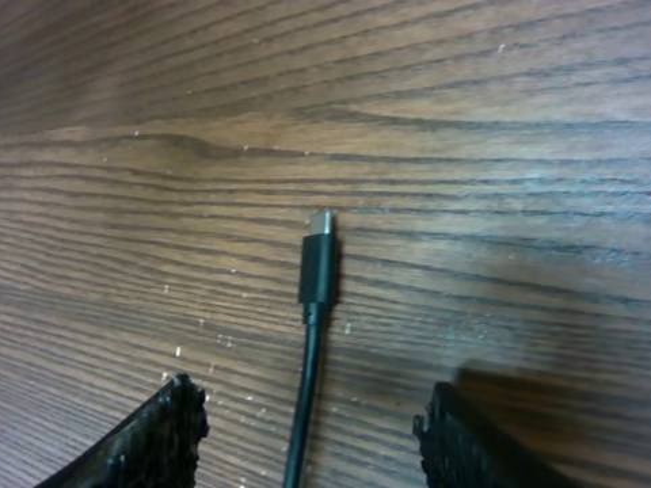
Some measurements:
What's the range from the camera to the point at column 533, row 332, in millimetres? Number only.
109
Which of the point at column 176, row 468 or the point at column 27, row 179 is the shorter distance from the camera?
point at column 176, row 468
Depth ordering question: the point at column 372, row 289 in front of the point at column 615, row 298 relative to the camera? (Y/N)
N
distance from camera to the point at column 166, row 297, in millimetres? Number only.
161
